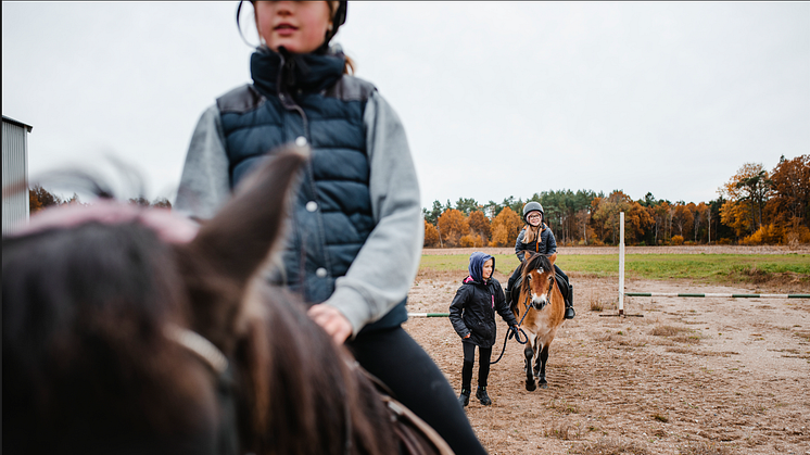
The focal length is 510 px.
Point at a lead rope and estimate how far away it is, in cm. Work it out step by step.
Location: (515, 332)
Edges: (494, 364), (528, 294)
Span in the image = √((528 - 494)² + (364 - 294)²) = 78 px
True span ≈ 71.8 cm
Distance from the camera = focal length · true span / span in the image = 510 · 71.8 / 78 = 469.5 cm
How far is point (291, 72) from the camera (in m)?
1.233
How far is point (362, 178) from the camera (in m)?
1.268
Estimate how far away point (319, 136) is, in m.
1.241
